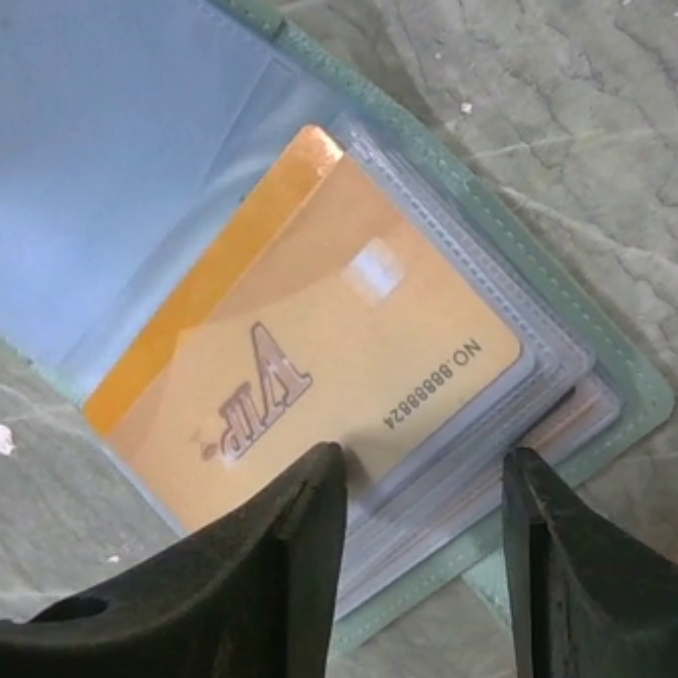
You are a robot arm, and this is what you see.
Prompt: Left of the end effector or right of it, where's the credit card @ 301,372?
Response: Left

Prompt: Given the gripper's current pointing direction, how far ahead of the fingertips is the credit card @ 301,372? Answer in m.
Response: 0.013 m

